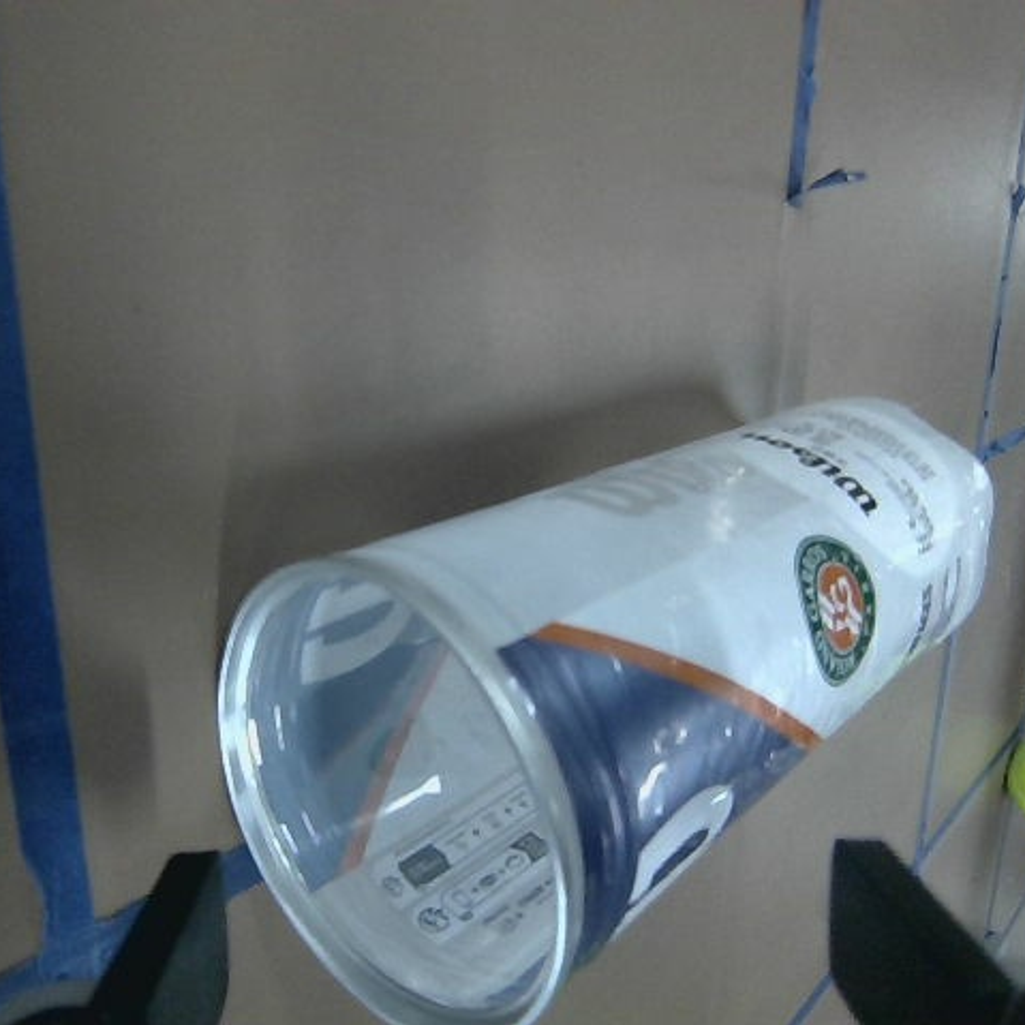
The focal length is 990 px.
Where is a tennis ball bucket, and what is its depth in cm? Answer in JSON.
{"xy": [501, 715], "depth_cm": 12.9}
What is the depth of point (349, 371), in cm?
18.3
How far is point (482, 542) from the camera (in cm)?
15.2
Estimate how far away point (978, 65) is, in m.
0.40
